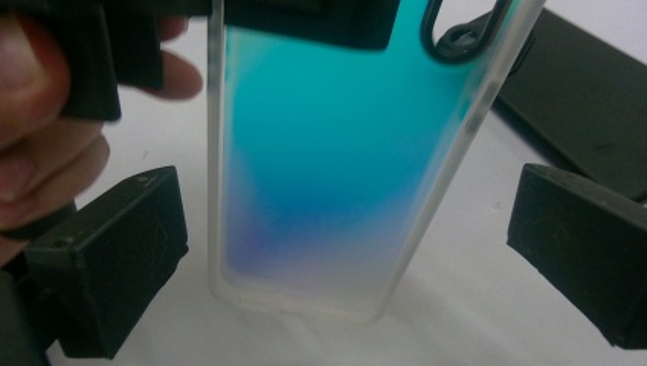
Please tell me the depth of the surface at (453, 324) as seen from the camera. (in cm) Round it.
About 16 cm.
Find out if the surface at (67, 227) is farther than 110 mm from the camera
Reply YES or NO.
NO
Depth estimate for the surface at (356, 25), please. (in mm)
The surface at (356, 25) sits about 73 mm away.
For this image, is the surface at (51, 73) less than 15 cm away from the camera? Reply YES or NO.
YES
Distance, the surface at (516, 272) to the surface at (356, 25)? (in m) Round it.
I'd say 0.15 m.
